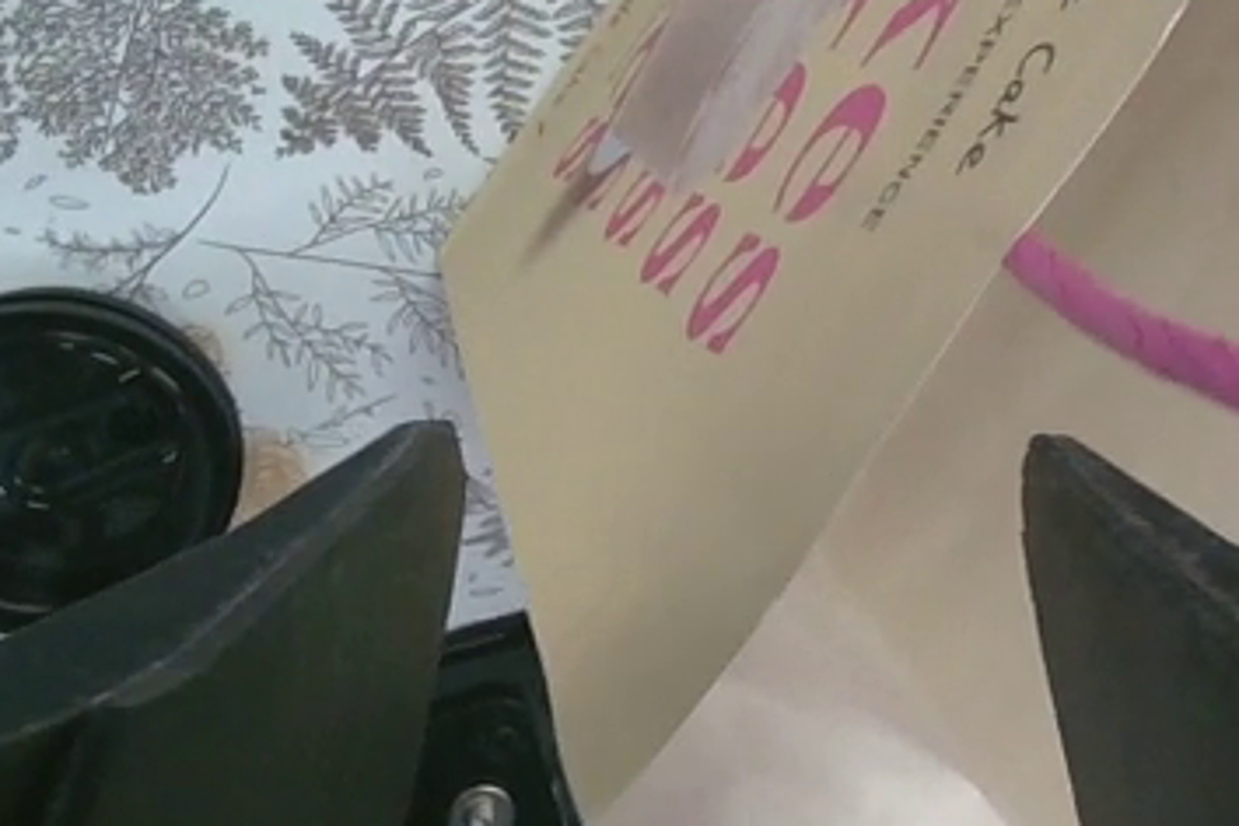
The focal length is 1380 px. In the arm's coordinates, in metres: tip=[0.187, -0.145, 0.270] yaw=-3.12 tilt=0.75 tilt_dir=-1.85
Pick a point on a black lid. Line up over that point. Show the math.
Black lid: at (50, 442)
Going straight down, the gripper lands at: (516, 214)
Error right in the picture ≈ -0.122 m
Error up in the picture ≈ -0.052 m
Picture right, in the arm's axes = (cos(yaw), sin(yaw)) = (cos(-3.12), sin(-3.12)) = (-1.000, -0.022)
Picture up, in the arm's axes = (-sin(yaw), cos(yaw)) = (0.022, -1.000)
Move = error right × picture right + error up × picture up = -0.122 × (-1.000, -0.022) + (-0.052) × (0.022, -1.000) = (0.121, 0.055) m
Goal = tip + move = (0.187, -0.145) + (0.121, 0.055) = (0.308, -0.090) m
Distance to move = √(0.121² + 0.055²) = 0.133 m
Lined up already (within 0.02 m)? 0.133 ≥ 0.02, so no
